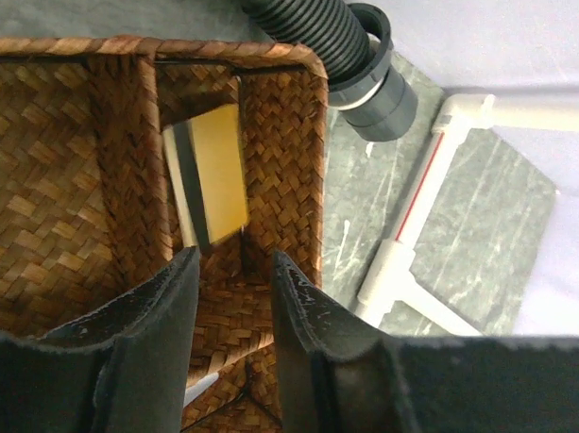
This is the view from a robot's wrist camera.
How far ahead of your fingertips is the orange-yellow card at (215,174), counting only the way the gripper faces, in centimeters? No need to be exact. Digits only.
10
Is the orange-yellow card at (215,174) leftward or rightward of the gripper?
left
